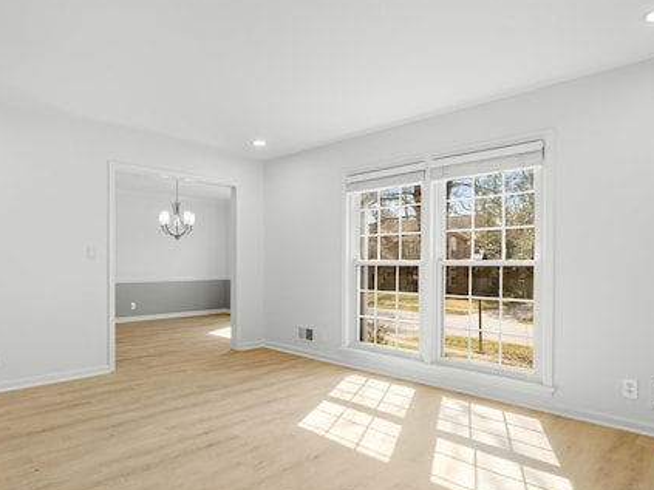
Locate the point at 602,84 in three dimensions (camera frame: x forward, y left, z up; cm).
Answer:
(353, -198, 116)

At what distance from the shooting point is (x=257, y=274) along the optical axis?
5.97 metres

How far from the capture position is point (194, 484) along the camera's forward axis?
7.23 feet

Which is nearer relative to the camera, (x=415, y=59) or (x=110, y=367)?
(x=415, y=59)

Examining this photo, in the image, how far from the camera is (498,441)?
300 centimetres

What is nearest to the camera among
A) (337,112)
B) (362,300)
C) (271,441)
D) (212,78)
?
(271,441)

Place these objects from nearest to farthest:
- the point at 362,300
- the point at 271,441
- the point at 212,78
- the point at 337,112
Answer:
the point at 271,441 < the point at 212,78 < the point at 337,112 < the point at 362,300

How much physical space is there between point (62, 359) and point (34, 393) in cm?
48

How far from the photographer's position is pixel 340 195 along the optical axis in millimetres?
5174

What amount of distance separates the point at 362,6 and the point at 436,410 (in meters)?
2.92

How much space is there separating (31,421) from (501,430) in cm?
342

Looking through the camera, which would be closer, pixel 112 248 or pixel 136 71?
pixel 136 71

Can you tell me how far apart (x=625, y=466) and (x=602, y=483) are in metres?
0.34

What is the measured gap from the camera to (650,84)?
11.0 ft

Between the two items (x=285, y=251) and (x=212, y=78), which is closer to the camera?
(x=212, y=78)

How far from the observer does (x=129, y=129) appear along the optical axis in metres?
4.62

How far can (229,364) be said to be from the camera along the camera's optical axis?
491 cm

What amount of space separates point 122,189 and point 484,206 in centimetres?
671

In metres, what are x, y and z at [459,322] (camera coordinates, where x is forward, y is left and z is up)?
(4.28, -1.23, -0.74)

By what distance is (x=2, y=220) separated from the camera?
3706 millimetres

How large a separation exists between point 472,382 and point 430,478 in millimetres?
1767

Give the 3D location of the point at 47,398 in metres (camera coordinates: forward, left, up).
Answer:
(3.48, 2.43, -1.33)

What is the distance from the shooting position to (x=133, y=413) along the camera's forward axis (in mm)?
3217
